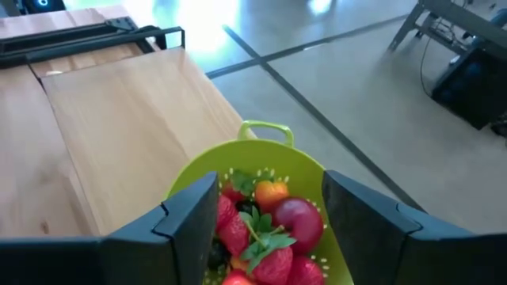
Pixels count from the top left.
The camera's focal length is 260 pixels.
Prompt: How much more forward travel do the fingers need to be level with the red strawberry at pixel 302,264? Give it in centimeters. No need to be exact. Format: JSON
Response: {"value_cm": 4}

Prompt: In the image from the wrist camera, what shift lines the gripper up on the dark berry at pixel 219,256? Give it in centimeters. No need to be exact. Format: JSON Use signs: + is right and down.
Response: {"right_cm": -4, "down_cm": 10}

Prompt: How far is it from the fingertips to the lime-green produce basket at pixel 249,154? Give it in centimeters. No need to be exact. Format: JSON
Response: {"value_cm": 13}

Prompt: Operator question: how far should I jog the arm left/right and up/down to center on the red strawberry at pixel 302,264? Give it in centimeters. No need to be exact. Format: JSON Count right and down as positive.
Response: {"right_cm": 3, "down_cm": 9}

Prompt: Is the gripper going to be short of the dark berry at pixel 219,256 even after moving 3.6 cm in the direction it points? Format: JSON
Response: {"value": true}

